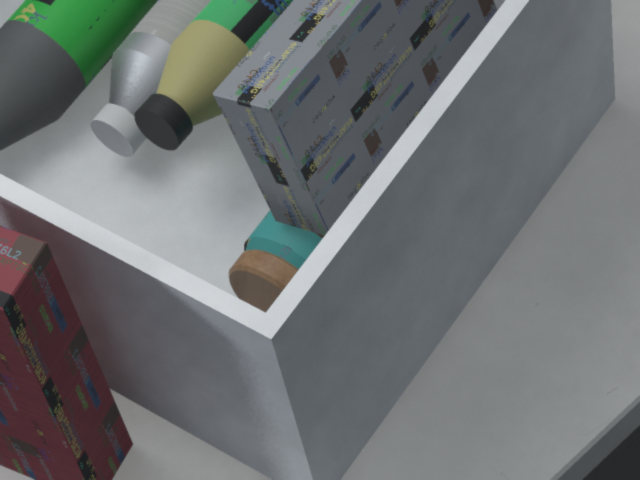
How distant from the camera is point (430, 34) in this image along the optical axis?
1.18 metres

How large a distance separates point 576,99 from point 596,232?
7.4 centimetres

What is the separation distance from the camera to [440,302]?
3.887 ft

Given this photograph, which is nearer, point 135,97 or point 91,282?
point 91,282

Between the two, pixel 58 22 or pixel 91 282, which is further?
pixel 58 22

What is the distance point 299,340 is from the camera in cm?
105.1

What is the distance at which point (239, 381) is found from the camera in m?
1.09

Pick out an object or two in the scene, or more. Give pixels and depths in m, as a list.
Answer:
- bottle (203, 67): 1.213 m

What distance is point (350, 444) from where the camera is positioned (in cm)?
116.2

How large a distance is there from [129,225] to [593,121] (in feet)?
0.88

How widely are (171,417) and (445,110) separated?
239 mm

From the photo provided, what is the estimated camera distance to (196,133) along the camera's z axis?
130.5 cm

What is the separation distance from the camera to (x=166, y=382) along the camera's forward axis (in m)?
1.16

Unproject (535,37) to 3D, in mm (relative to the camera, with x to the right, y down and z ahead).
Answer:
(109, -103, 1140)

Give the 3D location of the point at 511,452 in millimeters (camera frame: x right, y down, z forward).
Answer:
(100, 110, 1168)

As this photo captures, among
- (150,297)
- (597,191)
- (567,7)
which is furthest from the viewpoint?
(597,191)

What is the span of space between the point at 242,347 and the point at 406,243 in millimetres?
109

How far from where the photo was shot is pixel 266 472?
117.3cm
